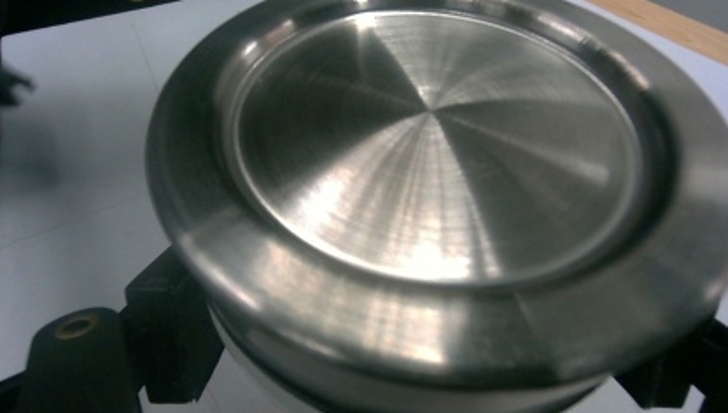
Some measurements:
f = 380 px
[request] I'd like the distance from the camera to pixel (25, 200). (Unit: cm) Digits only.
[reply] 22.6
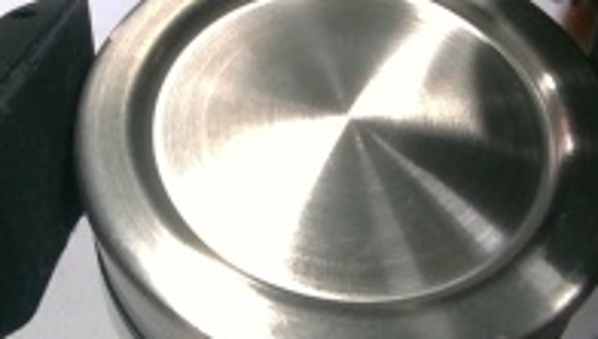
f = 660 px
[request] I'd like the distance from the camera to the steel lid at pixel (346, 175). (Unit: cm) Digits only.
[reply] 8.1
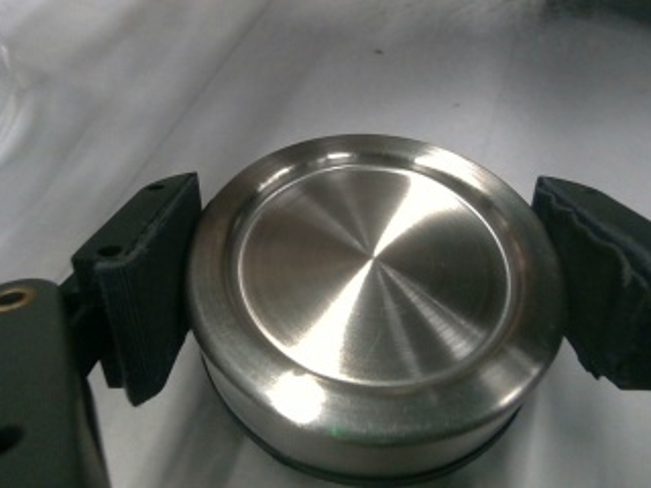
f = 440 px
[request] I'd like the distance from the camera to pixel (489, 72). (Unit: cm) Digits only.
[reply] 15.1
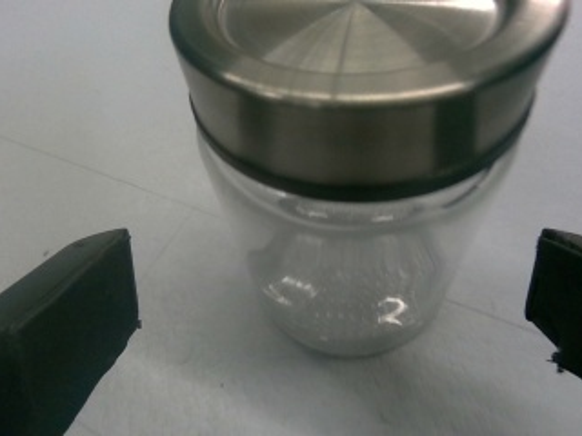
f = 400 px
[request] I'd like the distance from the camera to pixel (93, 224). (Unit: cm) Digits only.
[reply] 18.4
